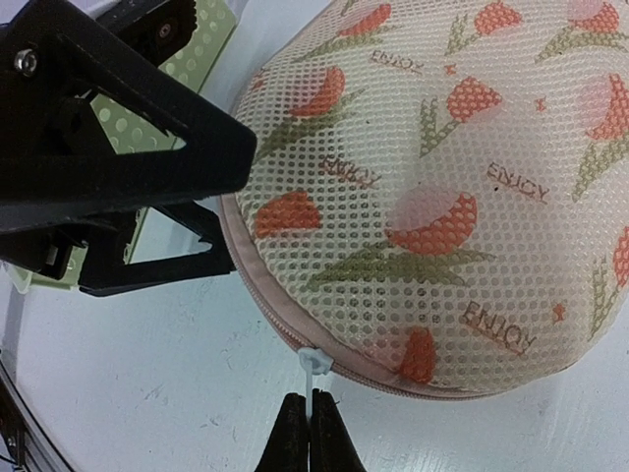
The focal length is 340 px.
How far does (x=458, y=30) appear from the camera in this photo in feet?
0.380

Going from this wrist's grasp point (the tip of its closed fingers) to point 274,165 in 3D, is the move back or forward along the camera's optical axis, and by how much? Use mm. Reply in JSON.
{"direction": "forward", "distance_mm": 23}

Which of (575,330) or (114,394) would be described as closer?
(575,330)

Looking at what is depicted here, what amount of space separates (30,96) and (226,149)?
5.5 centimetres

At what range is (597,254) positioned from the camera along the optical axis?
0.247 feet

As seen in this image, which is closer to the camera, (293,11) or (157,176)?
(157,176)

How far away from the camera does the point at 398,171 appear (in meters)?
0.107

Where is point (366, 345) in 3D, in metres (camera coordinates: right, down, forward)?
(0.015, 0.029, 0.085)

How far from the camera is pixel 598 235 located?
7.7cm

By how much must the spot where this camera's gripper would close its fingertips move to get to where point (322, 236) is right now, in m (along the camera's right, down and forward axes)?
(0.004, -0.051, 0.009)

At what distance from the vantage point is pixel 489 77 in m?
0.108

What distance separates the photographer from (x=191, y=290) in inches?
8.07

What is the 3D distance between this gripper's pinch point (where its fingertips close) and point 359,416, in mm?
65

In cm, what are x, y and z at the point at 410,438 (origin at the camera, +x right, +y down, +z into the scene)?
(4.7, 9.2, 13.1)

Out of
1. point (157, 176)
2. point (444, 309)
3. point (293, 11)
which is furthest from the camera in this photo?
point (293, 11)

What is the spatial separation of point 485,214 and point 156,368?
214 millimetres

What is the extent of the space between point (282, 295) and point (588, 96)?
0.421 feet

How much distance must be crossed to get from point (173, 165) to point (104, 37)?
0.040m

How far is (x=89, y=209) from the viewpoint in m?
0.060

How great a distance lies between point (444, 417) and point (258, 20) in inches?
12.57

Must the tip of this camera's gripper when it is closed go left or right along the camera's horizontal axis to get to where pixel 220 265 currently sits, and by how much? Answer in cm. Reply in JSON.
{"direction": "left", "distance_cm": 3.7}

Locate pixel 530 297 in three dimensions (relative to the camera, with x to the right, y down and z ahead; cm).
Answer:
(6.1, 1.7, 7.9)

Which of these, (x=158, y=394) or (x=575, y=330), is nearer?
(x=575, y=330)

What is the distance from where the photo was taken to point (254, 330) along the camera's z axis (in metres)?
0.179

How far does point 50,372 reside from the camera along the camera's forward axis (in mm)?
269

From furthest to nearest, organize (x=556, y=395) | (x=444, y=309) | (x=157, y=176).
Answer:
(x=556, y=395), (x=444, y=309), (x=157, y=176)

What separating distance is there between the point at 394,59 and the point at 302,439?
13.8 cm
